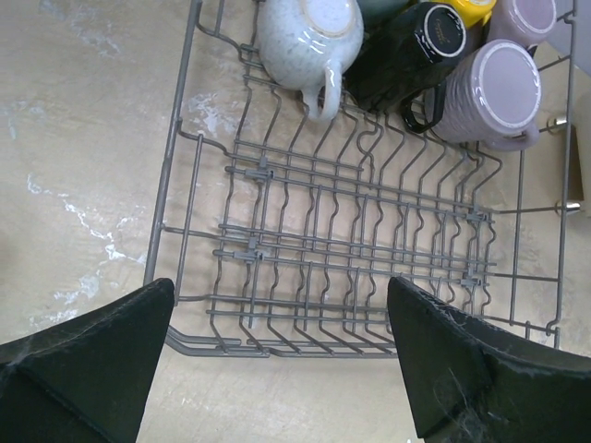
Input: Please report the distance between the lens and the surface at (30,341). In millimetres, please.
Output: 82 mm
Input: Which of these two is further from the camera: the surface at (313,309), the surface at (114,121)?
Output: the surface at (313,309)
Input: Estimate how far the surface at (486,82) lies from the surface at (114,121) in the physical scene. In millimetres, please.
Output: 372 mm
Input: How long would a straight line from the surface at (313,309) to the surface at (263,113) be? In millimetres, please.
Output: 218 mm
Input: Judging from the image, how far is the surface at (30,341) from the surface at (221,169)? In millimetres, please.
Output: 295 mm
